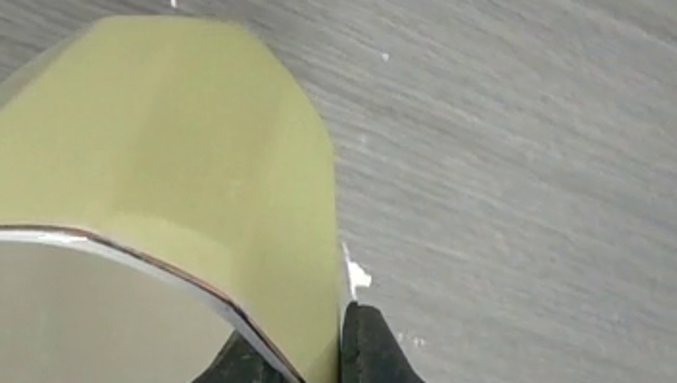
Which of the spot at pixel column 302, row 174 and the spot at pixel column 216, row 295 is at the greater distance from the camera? the spot at pixel column 302, row 174
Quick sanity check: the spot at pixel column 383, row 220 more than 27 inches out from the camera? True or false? false
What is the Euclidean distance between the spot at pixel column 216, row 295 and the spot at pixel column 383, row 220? roughly 8.5 inches
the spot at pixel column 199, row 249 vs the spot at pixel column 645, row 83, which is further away the spot at pixel column 645, row 83
